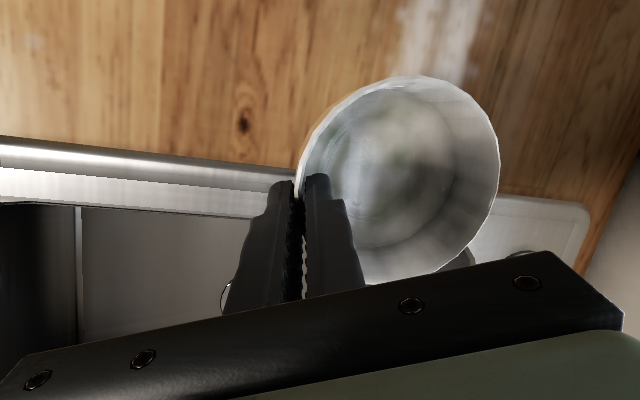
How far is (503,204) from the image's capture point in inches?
11.69

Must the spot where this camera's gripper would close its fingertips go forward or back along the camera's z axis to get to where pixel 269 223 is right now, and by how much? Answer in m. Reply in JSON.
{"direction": "back", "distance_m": 0.048}

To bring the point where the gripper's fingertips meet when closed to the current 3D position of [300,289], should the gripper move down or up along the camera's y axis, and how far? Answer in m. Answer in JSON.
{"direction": "down", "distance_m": 0.032}

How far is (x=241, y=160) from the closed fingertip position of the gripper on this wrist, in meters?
0.076

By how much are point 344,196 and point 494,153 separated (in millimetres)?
77

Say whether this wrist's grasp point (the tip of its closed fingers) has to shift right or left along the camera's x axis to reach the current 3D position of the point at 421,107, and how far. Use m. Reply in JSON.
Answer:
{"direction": "right", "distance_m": 0.059}

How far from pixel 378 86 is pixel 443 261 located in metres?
0.094

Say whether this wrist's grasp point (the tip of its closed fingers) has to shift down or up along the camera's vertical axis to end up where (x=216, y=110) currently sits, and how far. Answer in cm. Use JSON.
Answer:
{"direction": "up", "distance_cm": 5.5}

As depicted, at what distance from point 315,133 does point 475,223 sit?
3.75 inches

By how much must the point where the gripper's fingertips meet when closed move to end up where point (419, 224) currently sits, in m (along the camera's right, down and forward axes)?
(0.064, 0.014, 0.026)

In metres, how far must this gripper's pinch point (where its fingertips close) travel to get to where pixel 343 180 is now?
0.029

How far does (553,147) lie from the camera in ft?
0.966

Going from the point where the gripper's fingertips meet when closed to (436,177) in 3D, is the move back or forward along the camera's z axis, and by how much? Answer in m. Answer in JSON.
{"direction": "forward", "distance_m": 0.023}

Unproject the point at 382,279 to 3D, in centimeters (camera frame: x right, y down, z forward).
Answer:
(3.1, 3.9, 18.5)

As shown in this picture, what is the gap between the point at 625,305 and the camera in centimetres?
31.4

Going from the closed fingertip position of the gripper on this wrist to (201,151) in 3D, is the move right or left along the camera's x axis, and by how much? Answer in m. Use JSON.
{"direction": "left", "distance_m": 0.066}

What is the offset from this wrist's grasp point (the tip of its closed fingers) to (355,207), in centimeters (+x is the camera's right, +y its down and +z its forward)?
(2.8, 0.4, 2.4)

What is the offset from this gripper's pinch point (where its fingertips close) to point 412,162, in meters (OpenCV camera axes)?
(0.059, -0.021, 0.022)

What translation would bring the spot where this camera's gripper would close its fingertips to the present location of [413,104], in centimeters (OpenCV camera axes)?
(5.5, -4.8, 0.3)

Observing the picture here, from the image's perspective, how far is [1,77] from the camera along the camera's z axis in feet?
0.653
